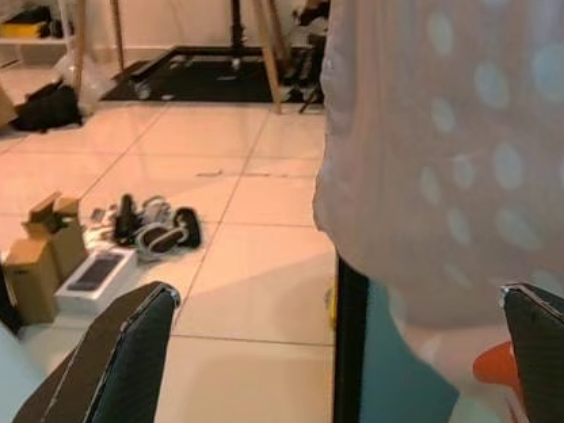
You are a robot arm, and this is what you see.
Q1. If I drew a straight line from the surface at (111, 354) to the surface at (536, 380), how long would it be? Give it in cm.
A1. 7.2

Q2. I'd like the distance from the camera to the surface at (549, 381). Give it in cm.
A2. 9.1

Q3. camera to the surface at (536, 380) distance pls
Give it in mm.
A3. 95

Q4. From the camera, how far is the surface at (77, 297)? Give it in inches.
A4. 47.3

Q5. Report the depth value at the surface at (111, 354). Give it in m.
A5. 0.083

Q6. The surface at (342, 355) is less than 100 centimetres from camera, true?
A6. Yes.

